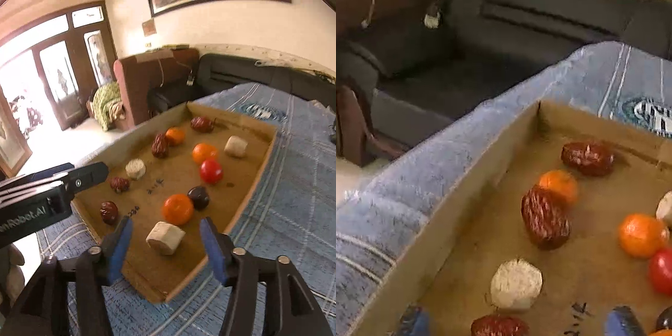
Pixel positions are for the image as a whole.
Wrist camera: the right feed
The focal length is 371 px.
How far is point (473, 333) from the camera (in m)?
0.18
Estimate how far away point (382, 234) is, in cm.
22.4
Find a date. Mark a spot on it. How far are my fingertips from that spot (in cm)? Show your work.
Where the fingertips would meet: pixel (518, 312), depth ≈ 13.1 cm
Date: pixel (499, 333), depth ≈ 17.7 cm
Forward = object depth − fingertip depth = 17.7 − 13.1 = 4.6 cm
Right of the fingertips ≈ -0.9 cm
Down from the fingertips ≈ 2.3 cm
Straight-line distance = √(forward² + right² + down²) = √(4.6² + (-0.9)² + 2.3²) = 5.2 cm
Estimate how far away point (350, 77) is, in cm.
122.4
